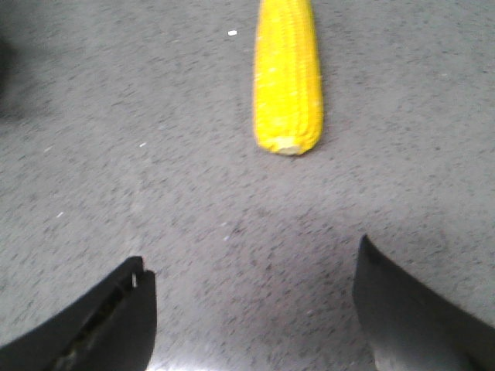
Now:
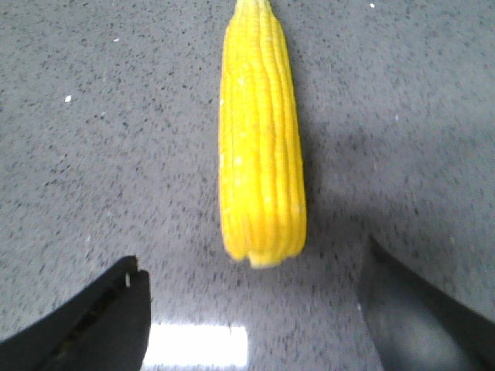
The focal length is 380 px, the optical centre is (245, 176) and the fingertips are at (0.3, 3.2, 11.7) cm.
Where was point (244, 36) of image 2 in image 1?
out of view
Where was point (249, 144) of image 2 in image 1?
[280, 58]
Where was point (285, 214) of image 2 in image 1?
[306, 105]
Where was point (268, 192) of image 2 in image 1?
[294, 89]
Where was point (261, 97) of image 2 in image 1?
[290, 28]
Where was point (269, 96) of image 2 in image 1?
[296, 28]
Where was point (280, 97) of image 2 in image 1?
[304, 30]
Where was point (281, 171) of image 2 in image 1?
[304, 76]
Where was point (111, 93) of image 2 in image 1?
[169, 43]
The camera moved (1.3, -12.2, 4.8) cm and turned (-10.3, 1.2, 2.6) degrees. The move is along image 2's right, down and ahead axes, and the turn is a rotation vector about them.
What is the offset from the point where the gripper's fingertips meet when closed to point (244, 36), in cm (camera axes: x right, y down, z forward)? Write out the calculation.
Same point in image 1: out of view, so can't triangulate
Estimated depth ≈ 24.2 cm
Right of the camera = (x - centre x) * depth / focal length = (244 - 245) * 24.2 / 380 = -0.1 cm
Down from the camera = (y - centre y) * depth / focal length = (36 - 176) * 24.2 / 380 = -8.9 cm
From the fingertips = (right, down, depth) - fingertips = (-0.1, -8.9, 24.2) - (0.3, 3.2, 11.7) = (-0.4, -12.1, 12.5) cm
Between the fingers? no
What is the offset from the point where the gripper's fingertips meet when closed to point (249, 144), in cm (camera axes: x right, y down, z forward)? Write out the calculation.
Same point in image 1: (280, 58)
Lens distortion: small
With the camera's turn undone = (280, 58) rotated by (10.3, -1.2, -2.6) degrees = (267, -23)
Shift in y = -23 - 144 = -167 px
Pixels from centre = -23 - 176 = -199 px
Depth = (focal length * move down - pixels from centre * move ahead) / shift = (380 * (-12.2) - (-199) * 4.8) / (-167) = (-4636 - (-955.2)) / (-167) = -3680.8 / (-167) = 22.0 cm
Right of the camera = (x - centre x) * depth / focal length = (249 - 245) * 22.0 / 380 = 0.2 cm
Down from the camera = (y - centre y) * depth / focal length = (144 - 176) * 22.0 / 380 = -1.9 cm
From the fingertips = (right, down, depth) - fingertips = (0.2, -1.9, 22.0) - (0.3, 3.2, 11.7) = (-0.1, -5.1, 10.3) cm
Between the fingers? no
